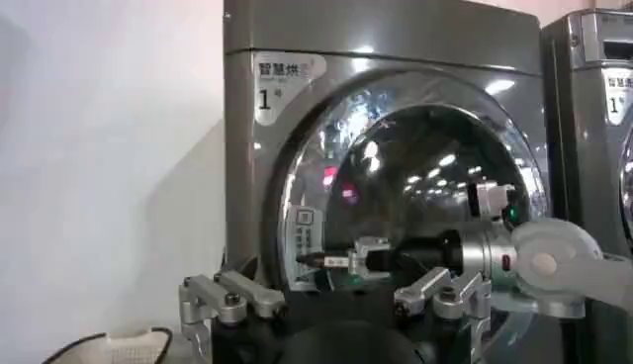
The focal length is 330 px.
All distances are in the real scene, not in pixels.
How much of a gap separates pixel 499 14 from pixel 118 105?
114.5 cm

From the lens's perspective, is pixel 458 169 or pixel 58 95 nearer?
pixel 458 169

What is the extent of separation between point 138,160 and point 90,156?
0.145 meters

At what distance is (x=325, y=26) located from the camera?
1.846ft

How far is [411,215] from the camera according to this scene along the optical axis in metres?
0.626

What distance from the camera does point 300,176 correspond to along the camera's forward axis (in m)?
0.522

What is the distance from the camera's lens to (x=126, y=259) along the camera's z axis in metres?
1.058

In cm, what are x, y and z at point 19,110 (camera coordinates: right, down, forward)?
(-94.1, -24.0, 102.4)

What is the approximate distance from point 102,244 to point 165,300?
270mm

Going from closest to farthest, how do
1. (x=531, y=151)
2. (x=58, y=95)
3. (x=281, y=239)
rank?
(x=281, y=239) → (x=531, y=151) → (x=58, y=95)

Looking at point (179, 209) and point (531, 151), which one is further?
point (179, 209)

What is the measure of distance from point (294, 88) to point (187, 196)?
74.9 centimetres

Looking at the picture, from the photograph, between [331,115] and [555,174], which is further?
[555,174]

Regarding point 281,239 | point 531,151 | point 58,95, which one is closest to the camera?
point 281,239

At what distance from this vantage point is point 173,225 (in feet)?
3.646

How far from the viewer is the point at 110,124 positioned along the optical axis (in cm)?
109.0

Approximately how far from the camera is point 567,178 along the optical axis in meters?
0.748

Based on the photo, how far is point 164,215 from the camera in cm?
110.7

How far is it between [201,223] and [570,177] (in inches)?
42.17

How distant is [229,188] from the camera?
532 mm

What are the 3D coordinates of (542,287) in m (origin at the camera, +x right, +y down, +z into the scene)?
(0.253, 0.114, 0.364)

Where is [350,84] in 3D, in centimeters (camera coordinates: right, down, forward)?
(5.8, -17.6, 56.7)

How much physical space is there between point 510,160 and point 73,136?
4.108 ft
